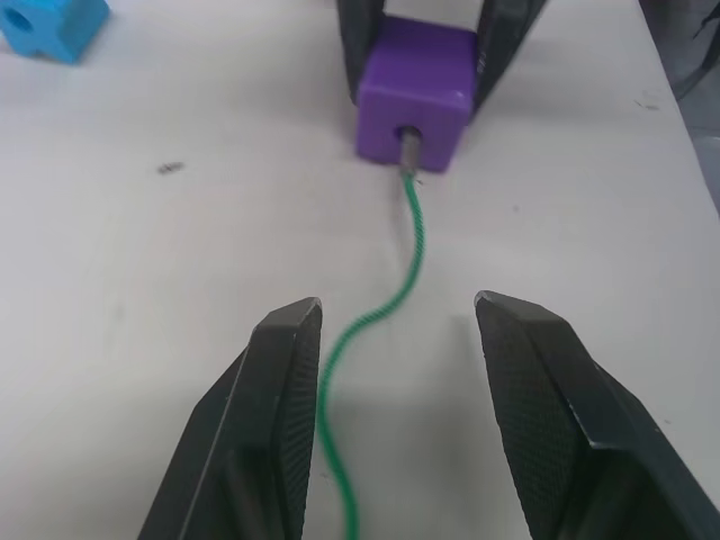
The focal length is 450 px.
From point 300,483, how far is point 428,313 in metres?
0.056

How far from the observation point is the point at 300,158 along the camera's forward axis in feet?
0.446

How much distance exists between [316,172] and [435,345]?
62mm

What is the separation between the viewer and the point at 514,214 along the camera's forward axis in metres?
0.130

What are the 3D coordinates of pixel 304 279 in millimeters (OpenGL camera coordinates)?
(-15, -3, -117)

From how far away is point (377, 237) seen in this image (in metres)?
0.124

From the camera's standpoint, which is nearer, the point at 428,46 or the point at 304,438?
the point at 304,438

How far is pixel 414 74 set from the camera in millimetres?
117

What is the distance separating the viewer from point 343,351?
0.358ft

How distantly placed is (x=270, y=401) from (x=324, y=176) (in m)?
0.085

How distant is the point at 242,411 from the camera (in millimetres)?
60

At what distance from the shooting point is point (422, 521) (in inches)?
3.53

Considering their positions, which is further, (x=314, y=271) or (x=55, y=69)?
(x=55, y=69)

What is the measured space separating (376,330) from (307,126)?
0.071m

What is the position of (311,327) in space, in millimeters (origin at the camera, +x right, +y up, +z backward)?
(-9, -11, -85)

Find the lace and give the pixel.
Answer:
(383, 316)

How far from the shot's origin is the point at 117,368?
0.105 m

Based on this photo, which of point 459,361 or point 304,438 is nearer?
point 304,438
